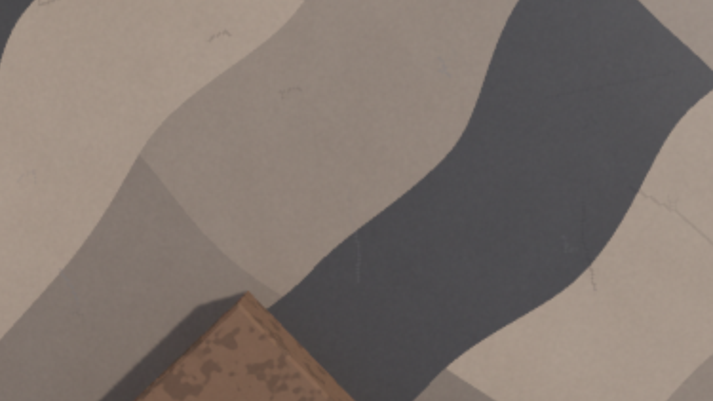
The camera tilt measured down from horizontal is 86°.
